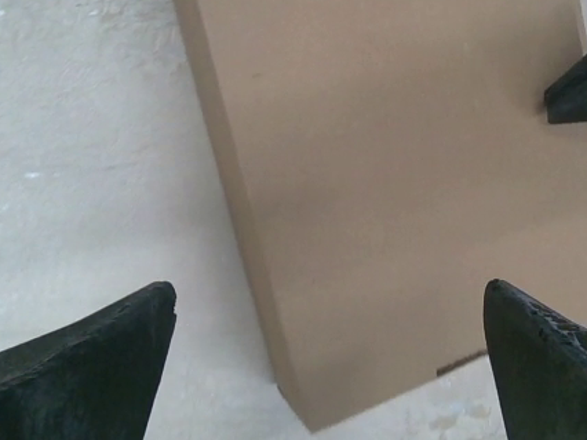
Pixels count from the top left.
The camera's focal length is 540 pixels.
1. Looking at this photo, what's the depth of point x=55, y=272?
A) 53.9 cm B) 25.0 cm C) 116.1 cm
B)
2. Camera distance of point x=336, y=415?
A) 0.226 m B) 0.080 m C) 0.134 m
A)
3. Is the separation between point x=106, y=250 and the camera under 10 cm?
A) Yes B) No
B)
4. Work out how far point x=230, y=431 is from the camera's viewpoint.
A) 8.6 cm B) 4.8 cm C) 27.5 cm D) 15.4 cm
C)
